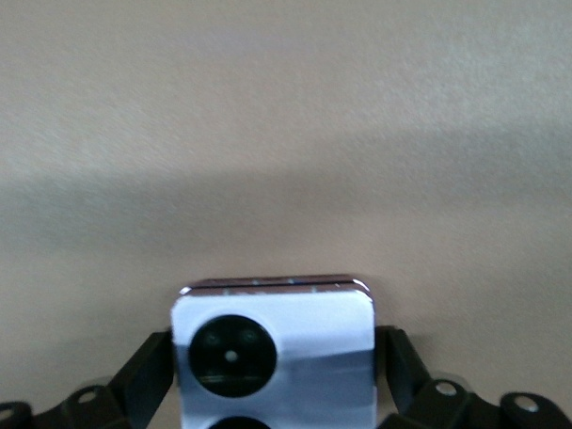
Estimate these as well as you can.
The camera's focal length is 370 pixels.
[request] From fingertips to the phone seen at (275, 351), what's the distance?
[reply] It's 41 millimeters.
